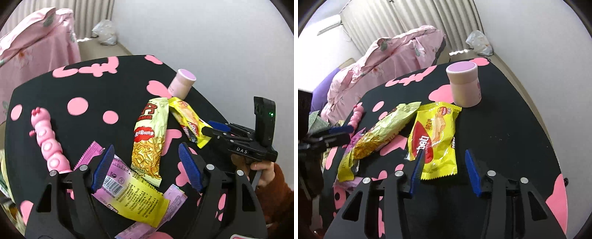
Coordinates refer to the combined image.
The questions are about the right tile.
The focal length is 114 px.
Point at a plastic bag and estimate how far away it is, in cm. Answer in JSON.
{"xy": [480, 44], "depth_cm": 132.8}
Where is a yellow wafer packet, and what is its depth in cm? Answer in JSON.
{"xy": [437, 136], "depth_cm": 14.7}
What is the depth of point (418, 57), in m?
0.540
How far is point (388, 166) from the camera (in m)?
0.150
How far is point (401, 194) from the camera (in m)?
0.061
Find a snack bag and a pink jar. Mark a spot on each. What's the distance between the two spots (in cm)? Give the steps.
Snack bag: pixel (381, 132), depth ≈ 16.7 cm
Pink jar: pixel (464, 86), depth ≈ 16.3 cm
Gap in the image plane ≈ 15.3 cm
Depth gap = 16.7 − 16.3 = 0.4 cm
Total distance = √(gap in the image plane² + depth gap²) = √(15.3² + 0.4²) = 15.3 cm
